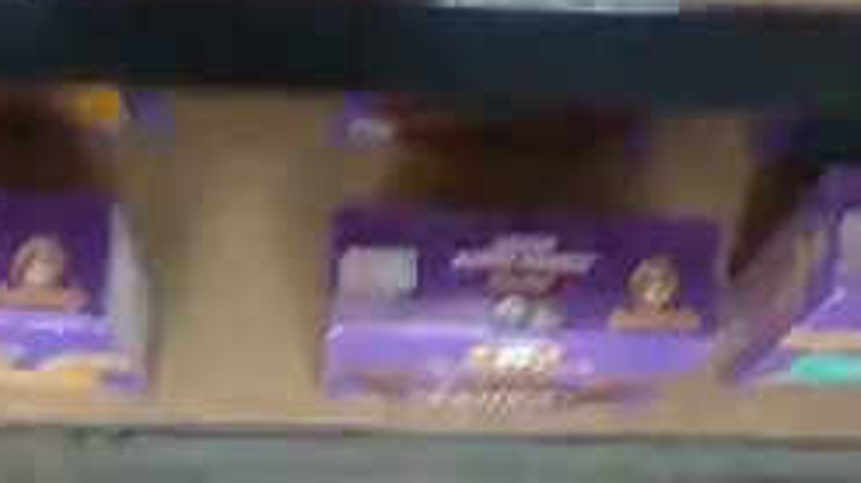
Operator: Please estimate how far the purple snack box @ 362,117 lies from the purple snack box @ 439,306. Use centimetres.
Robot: Just about 19.3 cm.
